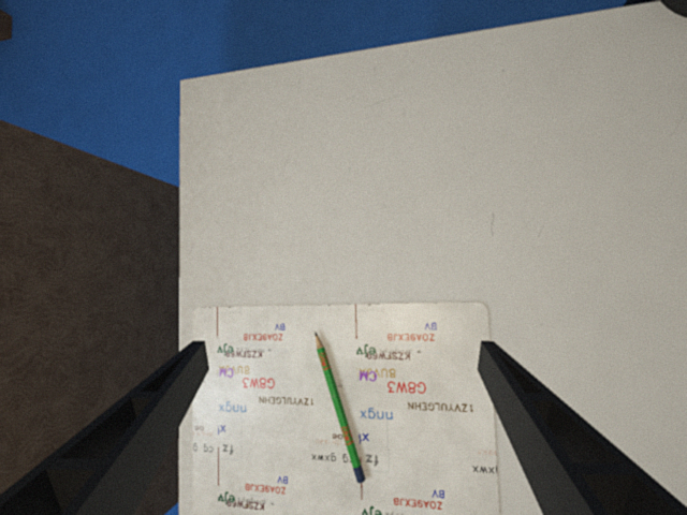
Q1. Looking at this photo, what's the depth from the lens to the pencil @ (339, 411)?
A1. 36.7 centimetres.

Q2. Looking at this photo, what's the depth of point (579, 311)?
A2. 33.5 centimetres.

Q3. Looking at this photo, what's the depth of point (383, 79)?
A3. 38.8 centimetres.

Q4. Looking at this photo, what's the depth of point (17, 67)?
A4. 137.0 centimetres.

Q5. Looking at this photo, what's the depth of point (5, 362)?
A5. 54.9 centimetres.

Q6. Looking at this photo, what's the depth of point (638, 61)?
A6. 33.7 centimetres.

